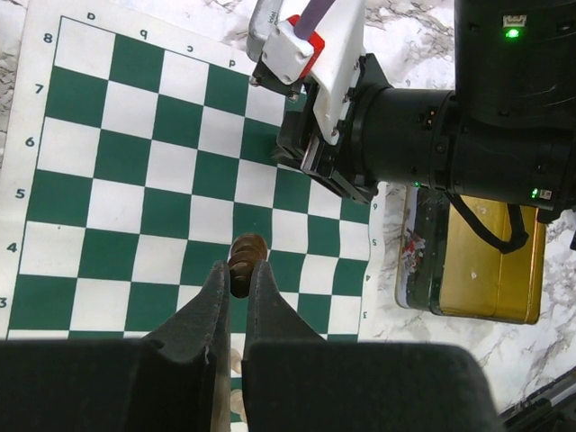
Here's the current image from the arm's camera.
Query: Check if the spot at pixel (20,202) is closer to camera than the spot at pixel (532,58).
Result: No.
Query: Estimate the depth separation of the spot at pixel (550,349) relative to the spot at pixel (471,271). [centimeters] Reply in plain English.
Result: That's about 9.0 cm.
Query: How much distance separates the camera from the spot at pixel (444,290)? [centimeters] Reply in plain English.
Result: I'd estimate 45.1 cm.
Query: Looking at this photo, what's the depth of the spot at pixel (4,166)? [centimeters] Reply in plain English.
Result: It's 24.5 cm away.
